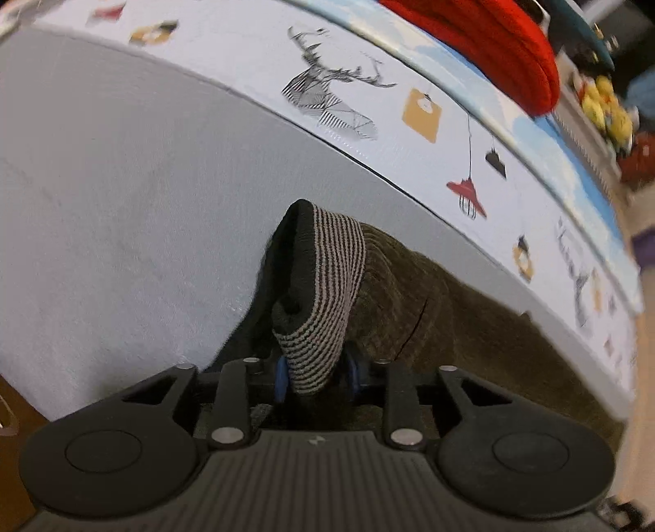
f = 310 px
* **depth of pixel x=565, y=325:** 40.2 cm
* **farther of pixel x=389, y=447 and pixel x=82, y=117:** pixel x=82, y=117
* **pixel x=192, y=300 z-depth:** 20.5 cm
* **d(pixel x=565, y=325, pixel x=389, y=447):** 54.3 cm
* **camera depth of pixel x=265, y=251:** 23.8 cm
